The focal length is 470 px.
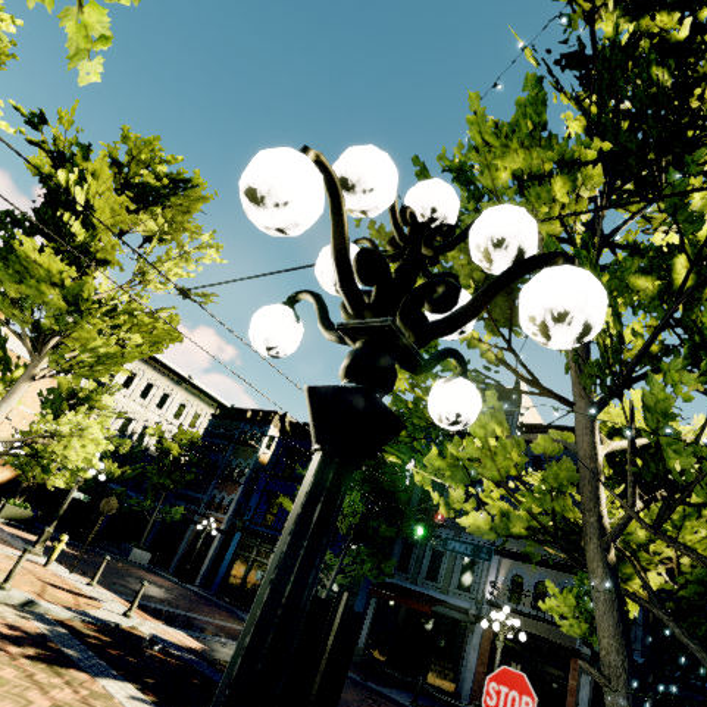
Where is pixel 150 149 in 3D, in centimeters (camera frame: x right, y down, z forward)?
(-452, -457, 1060)

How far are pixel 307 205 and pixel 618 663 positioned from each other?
375cm

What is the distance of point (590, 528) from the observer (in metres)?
3.77

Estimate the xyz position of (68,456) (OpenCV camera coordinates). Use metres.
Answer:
(-6.73, 2.42, 11.29)

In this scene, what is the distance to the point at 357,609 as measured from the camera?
2206 cm

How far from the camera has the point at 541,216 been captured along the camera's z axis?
3983 mm

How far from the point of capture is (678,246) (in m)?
3.67

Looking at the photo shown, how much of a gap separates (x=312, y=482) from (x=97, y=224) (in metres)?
10.9

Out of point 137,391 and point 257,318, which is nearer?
point 257,318

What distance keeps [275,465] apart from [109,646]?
21876 mm

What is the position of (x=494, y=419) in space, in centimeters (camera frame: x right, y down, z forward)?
(129, 60, 424)

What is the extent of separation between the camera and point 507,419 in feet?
78.0

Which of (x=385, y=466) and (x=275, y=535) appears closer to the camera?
(x=385, y=466)

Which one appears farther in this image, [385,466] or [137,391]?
[137,391]

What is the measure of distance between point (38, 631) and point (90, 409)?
20057 mm

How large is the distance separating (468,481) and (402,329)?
2787mm

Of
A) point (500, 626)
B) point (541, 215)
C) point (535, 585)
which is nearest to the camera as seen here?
point (541, 215)

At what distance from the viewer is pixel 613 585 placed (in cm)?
349

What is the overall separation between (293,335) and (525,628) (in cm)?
2083

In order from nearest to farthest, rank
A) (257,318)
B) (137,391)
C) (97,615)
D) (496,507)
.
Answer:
(257,318)
(496,507)
(97,615)
(137,391)

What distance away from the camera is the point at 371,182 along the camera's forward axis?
1577 mm

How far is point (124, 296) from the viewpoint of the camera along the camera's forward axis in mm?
13952

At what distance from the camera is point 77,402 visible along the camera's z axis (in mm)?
26399
